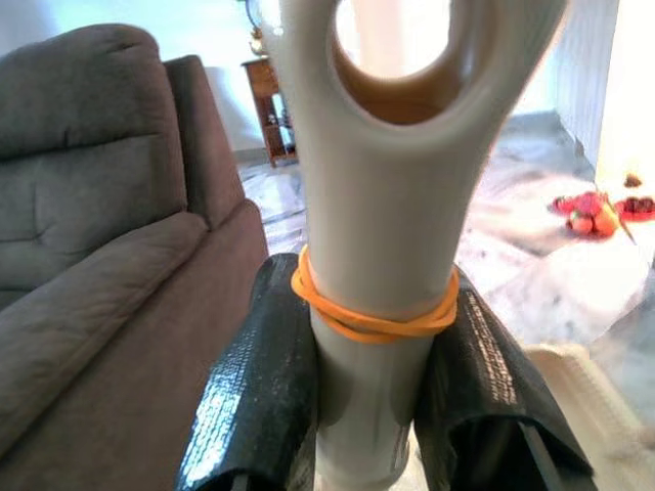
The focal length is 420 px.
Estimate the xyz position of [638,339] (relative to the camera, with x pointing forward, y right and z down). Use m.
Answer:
(1.029, 0.754, 0.237)

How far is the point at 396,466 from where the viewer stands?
0.302ft

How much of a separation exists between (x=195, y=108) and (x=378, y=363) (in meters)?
1.002

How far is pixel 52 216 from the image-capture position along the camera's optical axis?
35.72 inches

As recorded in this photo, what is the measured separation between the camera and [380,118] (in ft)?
0.247

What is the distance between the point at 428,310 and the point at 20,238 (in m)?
1.163

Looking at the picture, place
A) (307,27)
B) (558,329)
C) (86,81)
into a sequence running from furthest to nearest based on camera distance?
(558,329) > (86,81) > (307,27)

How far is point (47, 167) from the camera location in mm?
906

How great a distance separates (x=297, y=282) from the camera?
0.210 ft

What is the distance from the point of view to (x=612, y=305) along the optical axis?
3.744 ft

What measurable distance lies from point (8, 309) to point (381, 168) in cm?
95.2

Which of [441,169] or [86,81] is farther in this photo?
[86,81]

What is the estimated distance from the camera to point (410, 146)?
0.064 metres

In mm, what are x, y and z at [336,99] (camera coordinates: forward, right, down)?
(64, 1, -22)

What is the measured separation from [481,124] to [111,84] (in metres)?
0.937

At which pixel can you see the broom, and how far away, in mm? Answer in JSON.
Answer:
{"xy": [384, 205], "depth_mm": 70}

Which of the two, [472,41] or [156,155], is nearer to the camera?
[472,41]

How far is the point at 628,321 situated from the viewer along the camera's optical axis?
1080mm

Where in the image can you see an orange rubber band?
(381, 326)
